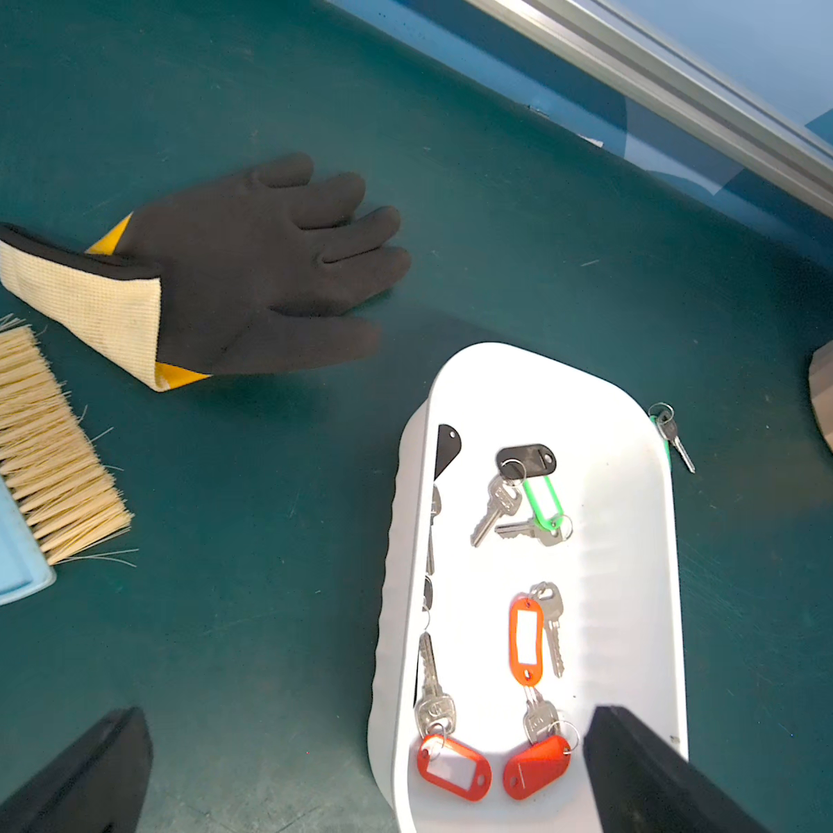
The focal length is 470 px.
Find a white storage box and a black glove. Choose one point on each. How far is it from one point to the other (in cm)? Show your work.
White storage box: at (614, 568), depth ≈ 28.4 cm
Black glove: at (253, 250), depth ≈ 25.7 cm
Difference in the image plane ≈ 27.3 cm
Depth difference = 28.4 - 25.7 = 2.7 cm
Straight-line distance = sqrt(difference in the image plane^2 + depth difference^2) = sqrt(27.3^2 + 2.7^2) = 27.4 cm
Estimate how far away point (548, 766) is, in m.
0.265
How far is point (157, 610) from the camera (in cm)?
22.2
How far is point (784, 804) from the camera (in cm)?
32.9
